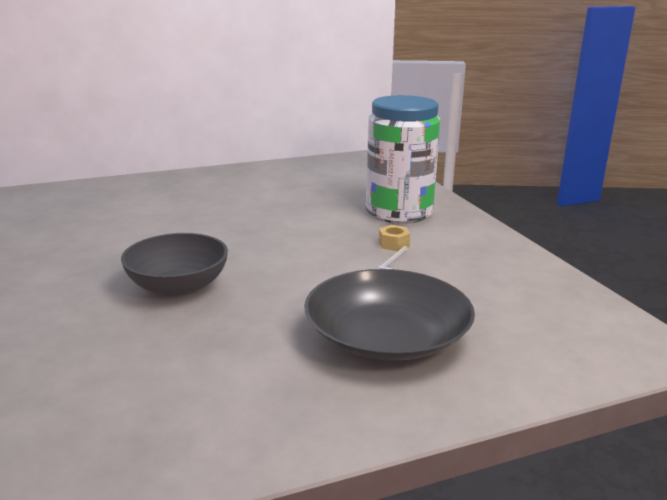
The estimated depth of the jar located at column 402, row 158 from the camera is 794 millimetres.
From the camera's viewpoint, the closer of the hex key located at column 393, row 258 and the point at column 523, row 452 is the point at column 523, row 452.
The camera sees the nut located at column 393, row 237 at a depth of 755 millimetres.
Depth comparison of the bowl located at column 389, row 313 and the point at column 363, row 36: the farther is the point at column 363, row 36.
Of the point at column 619, row 382 and the point at column 495, row 232, the camera is closer to the point at column 619, row 382.
Checking the point at column 92, row 22 against the point at column 434, row 273, the farther from the camera turns out to be the point at column 92, row 22.
